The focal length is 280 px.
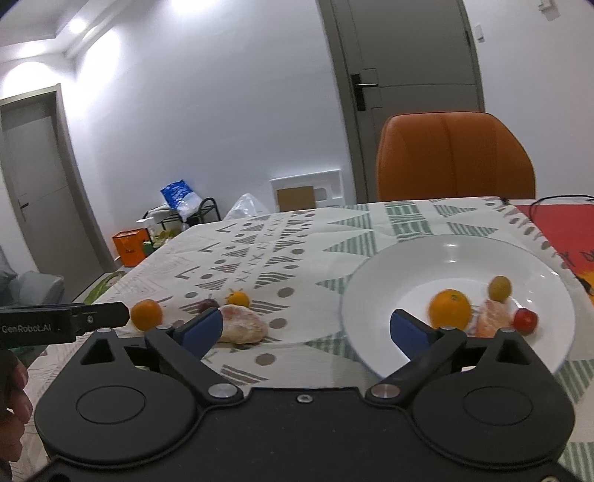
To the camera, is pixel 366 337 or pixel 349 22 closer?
pixel 366 337

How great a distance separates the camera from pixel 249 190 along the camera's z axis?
1911 mm

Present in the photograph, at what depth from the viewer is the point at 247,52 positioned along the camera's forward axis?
57.23 inches

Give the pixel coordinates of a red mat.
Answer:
(557, 226)

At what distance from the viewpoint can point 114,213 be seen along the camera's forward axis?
7.599 ft

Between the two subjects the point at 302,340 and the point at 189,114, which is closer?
the point at 302,340

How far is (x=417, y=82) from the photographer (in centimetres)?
133.8

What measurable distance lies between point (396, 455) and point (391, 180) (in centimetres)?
67.6

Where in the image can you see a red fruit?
(525, 321)

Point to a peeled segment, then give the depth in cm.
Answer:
(492, 323), 17.5 cm

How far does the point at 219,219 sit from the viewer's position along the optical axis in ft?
6.715

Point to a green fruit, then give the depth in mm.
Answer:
(499, 288), 208 mm

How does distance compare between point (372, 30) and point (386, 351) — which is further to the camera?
point (372, 30)

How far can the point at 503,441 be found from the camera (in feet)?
0.106

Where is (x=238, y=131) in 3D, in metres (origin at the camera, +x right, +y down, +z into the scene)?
(-0.453, -0.772, 1.726)

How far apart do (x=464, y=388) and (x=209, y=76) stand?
2054mm

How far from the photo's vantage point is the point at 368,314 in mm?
229

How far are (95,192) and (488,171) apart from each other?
3064mm

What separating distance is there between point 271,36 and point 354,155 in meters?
0.955

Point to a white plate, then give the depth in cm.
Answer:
(408, 267), 27.6 cm

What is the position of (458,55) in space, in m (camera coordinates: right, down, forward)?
(0.923, -1.144, 1.179)

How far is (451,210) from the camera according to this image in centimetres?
42.2
